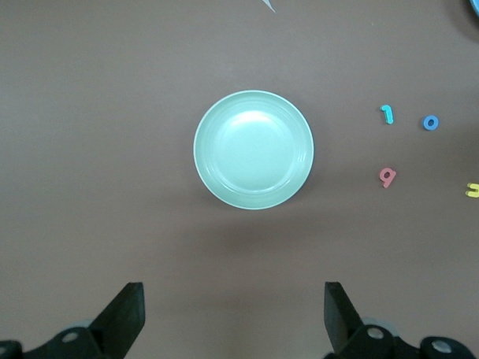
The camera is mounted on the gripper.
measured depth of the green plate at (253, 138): 52.0 cm
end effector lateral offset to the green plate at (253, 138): 0.8 cm right
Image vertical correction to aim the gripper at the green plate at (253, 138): up
